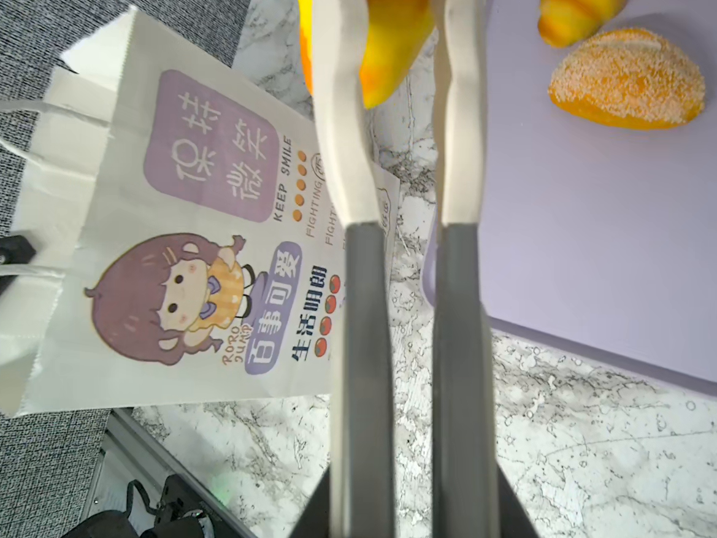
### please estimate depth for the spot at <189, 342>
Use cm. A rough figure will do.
about 28 centimeters

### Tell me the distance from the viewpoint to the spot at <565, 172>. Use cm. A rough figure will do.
about 33 centimeters

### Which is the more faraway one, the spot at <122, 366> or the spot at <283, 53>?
the spot at <283, 53>

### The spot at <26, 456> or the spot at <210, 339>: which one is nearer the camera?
the spot at <210, 339>

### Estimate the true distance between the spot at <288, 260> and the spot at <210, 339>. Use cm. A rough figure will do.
about 7 centimeters

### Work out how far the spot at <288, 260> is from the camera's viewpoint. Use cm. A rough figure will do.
about 32 centimeters

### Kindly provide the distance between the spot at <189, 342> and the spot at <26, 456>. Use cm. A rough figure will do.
about 62 centimeters

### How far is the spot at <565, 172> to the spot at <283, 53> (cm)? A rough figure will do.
about 48 centimeters

